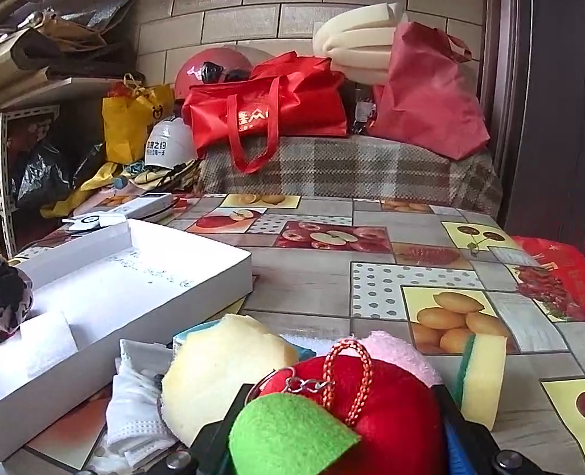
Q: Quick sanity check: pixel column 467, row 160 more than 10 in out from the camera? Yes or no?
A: yes
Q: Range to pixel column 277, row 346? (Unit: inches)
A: It's about 5.3 in away.
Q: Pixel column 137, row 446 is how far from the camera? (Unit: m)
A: 0.156 m.
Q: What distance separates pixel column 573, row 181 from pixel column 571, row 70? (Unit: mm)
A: roughly 289 mm
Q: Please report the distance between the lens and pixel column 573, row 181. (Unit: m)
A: Close to 0.661 m.
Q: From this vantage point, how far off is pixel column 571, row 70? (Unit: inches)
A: About 23.0 in from the camera.
